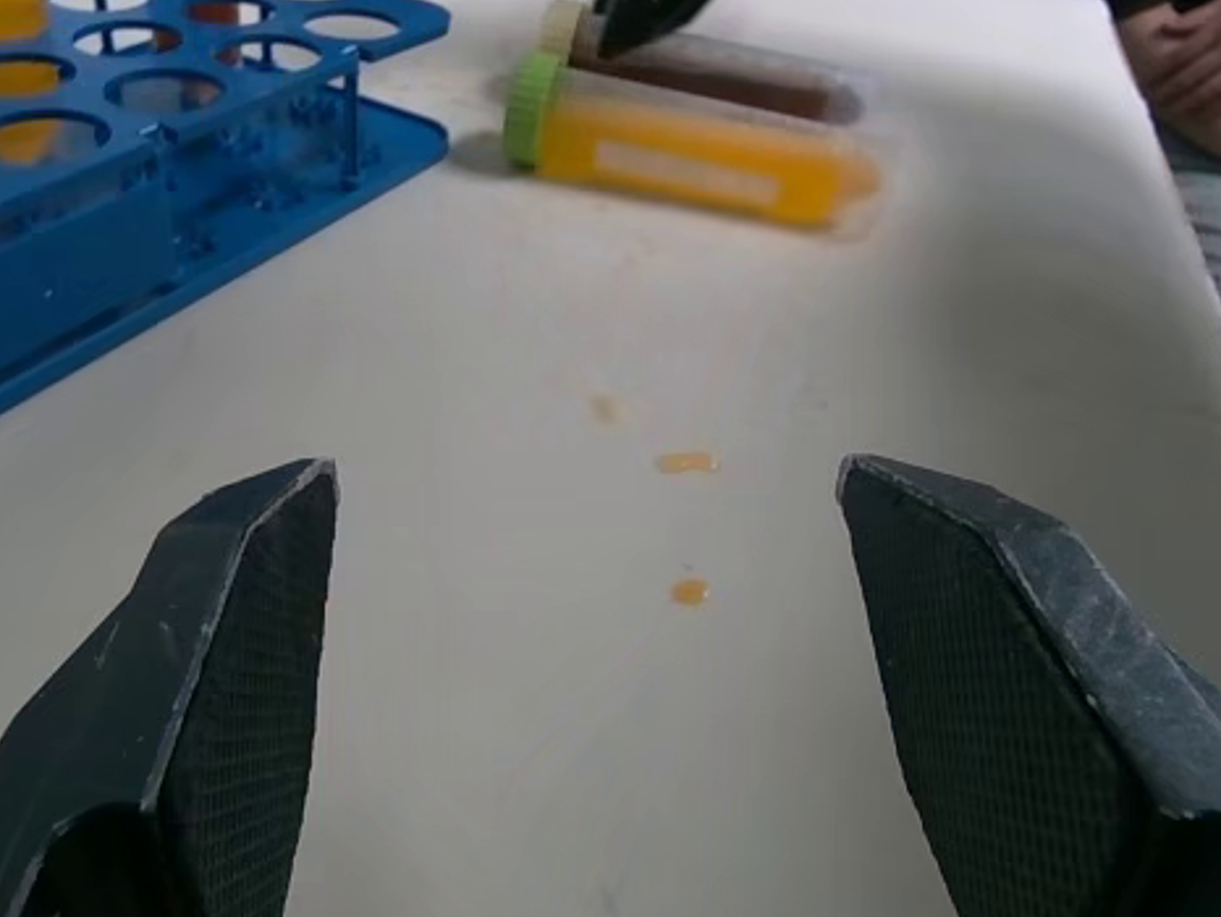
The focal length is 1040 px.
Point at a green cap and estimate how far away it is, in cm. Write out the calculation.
Position in the image: (535, 85)
Opposite edges: (513, 160), (544, 54)
Apparent size = √((544 - 513)² + (160 - 54)²) = 110 px
Real size ≈ 3.3 cm
Distance = focal length × real size / apparent size = 1040 × 3.3 / 110 = 31.2 cm
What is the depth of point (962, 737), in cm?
7.8
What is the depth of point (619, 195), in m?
0.318
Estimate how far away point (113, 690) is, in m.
0.065
